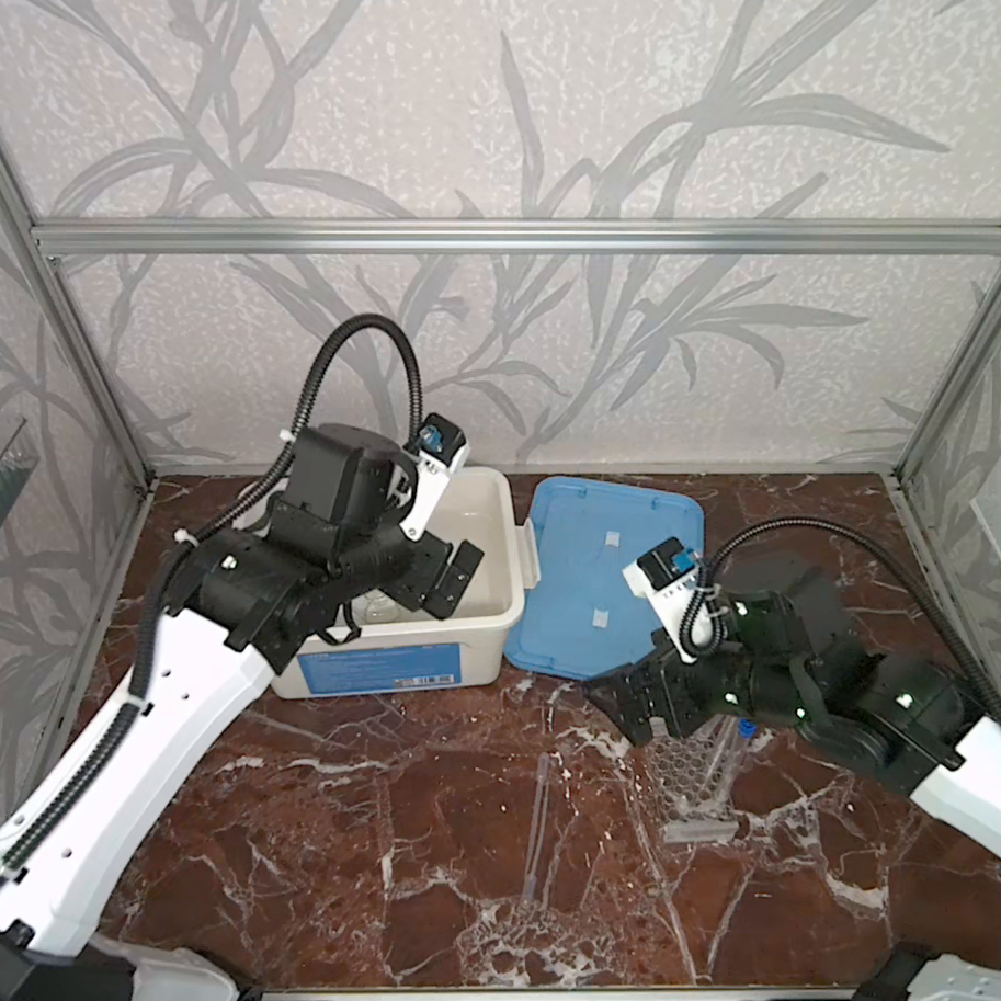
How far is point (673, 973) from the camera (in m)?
0.797
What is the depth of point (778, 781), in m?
0.930
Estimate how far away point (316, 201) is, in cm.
95.5
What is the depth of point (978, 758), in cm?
47.3
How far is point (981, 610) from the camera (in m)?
1.120
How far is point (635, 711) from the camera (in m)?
0.625
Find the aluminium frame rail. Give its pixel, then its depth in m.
(50, 238), 0.955 m
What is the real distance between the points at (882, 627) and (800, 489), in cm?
25.4
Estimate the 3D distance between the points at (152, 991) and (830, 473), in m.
1.117
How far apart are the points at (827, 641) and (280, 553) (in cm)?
35.9
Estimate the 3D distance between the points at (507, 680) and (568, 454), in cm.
41.5
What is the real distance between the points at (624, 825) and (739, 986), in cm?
18.5
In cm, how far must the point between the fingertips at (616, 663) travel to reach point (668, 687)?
10.8
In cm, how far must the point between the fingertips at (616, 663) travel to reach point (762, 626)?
20.3
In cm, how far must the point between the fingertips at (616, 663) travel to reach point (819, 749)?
21.8
